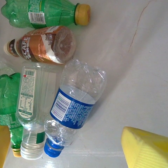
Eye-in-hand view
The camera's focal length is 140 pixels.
How far does the TCP still need to travel forward to reach the level of the blue-capped bottle at x=75, y=105? Reply in plain English.
Projected onto the approach axis, the distance from the fingertips to the blue-capped bottle at x=75, y=105 comes to 7.8 centimetres.
Relative to my gripper, is the blue-capped bottle at x=75, y=105 on the left or the right? Reply in plain English.
The blue-capped bottle at x=75, y=105 lies to the gripper's right.
